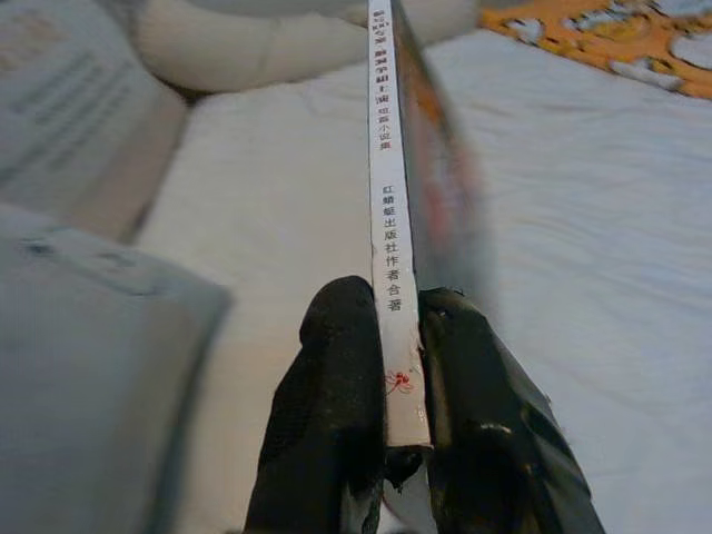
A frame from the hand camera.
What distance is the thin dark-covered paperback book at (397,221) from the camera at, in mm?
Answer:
93 mm
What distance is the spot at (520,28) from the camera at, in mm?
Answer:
942 mm
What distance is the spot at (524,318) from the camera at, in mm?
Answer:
354 mm
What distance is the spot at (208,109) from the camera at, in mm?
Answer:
903 mm
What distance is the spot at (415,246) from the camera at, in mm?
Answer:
91 mm
